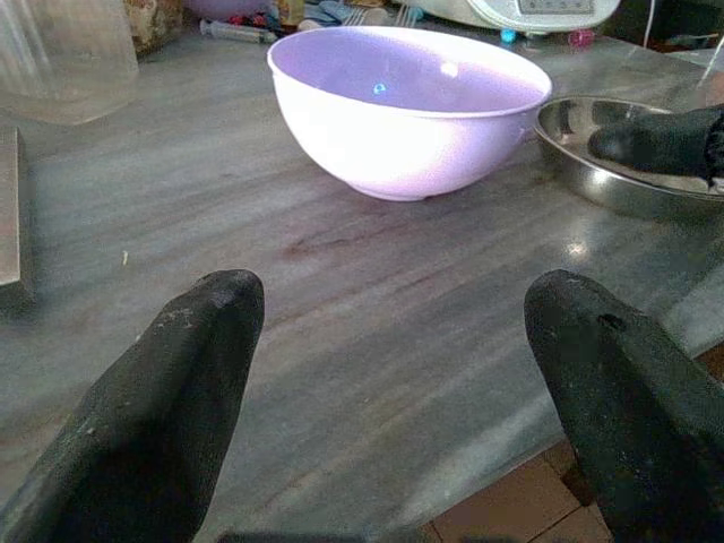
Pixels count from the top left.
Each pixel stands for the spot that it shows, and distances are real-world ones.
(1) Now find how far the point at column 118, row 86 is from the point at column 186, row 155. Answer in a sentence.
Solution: It comes to 8.5 centimeters.
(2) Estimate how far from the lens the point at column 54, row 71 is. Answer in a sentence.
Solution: It's about 26.3 centimeters away.
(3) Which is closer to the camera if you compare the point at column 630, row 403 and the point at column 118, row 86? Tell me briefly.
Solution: The point at column 630, row 403, it seems.
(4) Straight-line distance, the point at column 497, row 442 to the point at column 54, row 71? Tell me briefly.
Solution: About 30.3 centimeters apart.
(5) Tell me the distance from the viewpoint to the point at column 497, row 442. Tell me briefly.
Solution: Close to 14.4 centimeters.
